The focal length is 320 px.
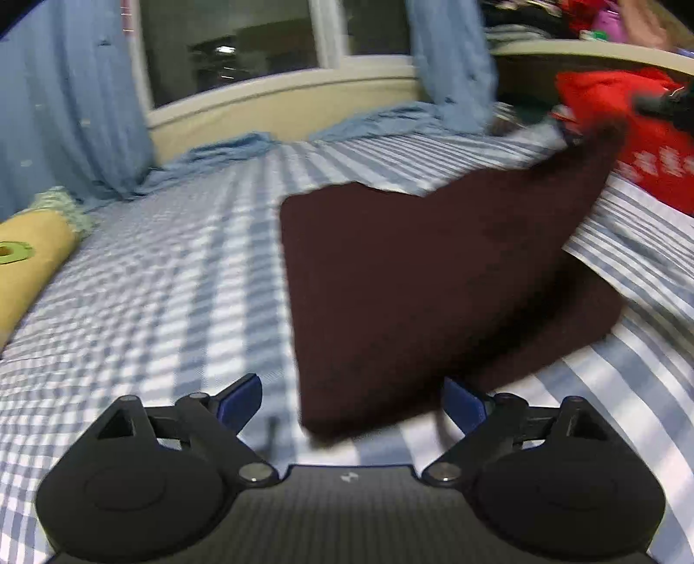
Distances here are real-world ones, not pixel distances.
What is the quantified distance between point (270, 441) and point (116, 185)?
3.881ft

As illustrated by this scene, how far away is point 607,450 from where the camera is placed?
0.05 m

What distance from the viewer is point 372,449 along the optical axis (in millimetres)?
164

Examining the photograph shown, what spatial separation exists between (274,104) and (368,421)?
1282 mm

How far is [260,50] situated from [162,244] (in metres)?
1.12

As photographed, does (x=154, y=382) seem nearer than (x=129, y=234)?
Yes

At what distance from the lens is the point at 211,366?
23.3 cm

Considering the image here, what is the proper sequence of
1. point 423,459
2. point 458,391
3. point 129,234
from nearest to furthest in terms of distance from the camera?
point 458,391
point 423,459
point 129,234

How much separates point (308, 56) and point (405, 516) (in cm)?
153.0

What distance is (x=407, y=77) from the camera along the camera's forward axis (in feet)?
3.70

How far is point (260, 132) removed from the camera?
108.8 centimetres

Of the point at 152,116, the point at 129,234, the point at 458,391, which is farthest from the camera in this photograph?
the point at 152,116

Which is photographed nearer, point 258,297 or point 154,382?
point 154,382

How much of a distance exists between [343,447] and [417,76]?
4.808ft

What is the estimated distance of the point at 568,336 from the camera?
19.8cm

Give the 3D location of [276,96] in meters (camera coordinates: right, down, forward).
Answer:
(-0.295, -0.813, 1.061)

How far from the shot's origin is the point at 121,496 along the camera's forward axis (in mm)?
41

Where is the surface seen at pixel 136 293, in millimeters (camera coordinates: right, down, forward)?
(-276, -10, 347)

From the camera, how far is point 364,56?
1.09 m

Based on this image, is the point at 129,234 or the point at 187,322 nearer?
the point at 187,322

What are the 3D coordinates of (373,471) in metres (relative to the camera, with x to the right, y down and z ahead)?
(0.005, 0.036, 0.061)

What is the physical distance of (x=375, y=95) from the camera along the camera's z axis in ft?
3.77

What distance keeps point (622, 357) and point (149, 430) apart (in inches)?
10.99
